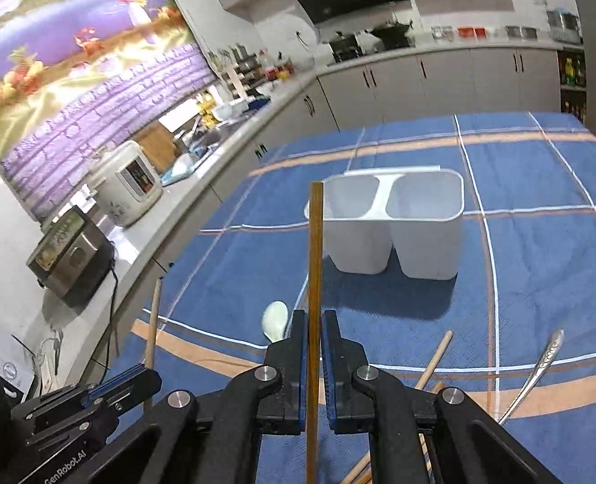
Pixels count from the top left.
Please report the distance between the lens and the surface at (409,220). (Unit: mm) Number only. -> 216
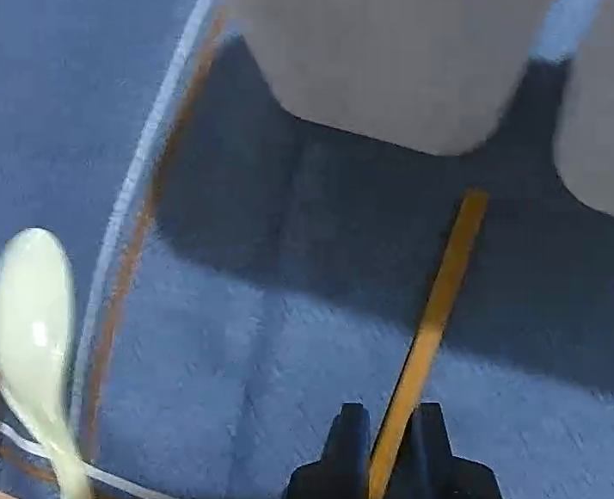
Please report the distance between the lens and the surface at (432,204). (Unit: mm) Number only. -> 131
